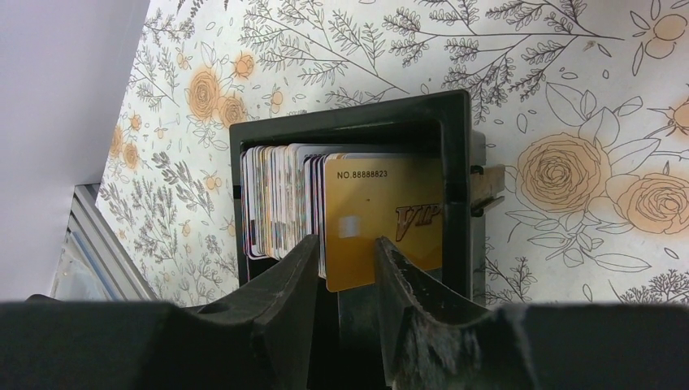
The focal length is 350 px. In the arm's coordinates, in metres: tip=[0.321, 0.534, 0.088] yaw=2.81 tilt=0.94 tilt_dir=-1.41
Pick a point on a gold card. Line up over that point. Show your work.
Gold card: pixel (383, 191)
Going straight down, the gripper lands at: (346, 242)
Gap right in the picture: about 0.014 m
Gap up in the picture: about 0.022 m
Picture right, in the arm's axes = (cos(yaw), sin(yaw)) = (cos(2.81), sin(2.81)) = (-0.946, 0.326)
Picture up, in the arm's axes = (-sin(yaw), cos(yaw)) = (-0.326, -0.946)
Move = gap right * picture right + gap up * picture up = 0.014 * (-0.946, 0.326) + 0.022 * (-0.326, -0.946) = (-0.020, -0.016) m
Target = tip + move = (0.321, 0.534) + (-0.020, -0.016) = (0.301, 0.518) m
Distance to move = sqrt((-0.020)^2 + (-0.016)^2) = 0.026 m
Lined up before moving (within 0.02 m)? 0.026 >= 0.02, so no
